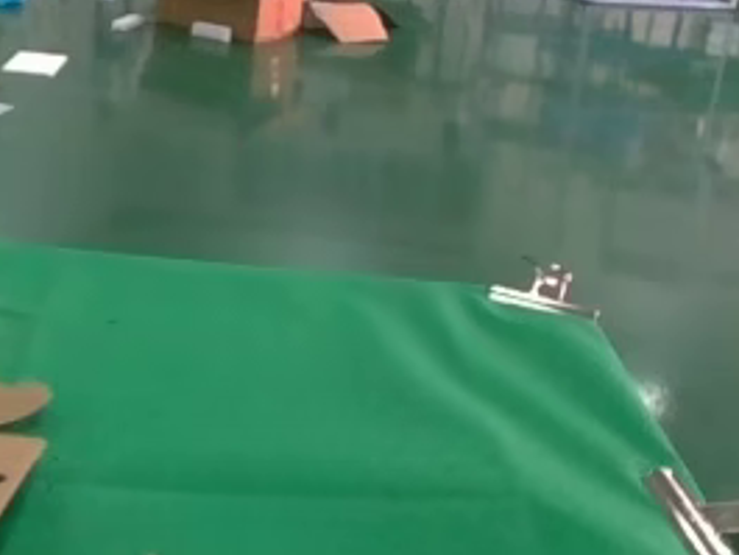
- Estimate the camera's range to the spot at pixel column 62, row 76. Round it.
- 3.6 metres.
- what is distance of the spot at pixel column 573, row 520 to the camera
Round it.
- 0.6 metres.
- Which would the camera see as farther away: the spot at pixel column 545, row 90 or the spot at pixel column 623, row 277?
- The spot at pixel column 545, row 90.
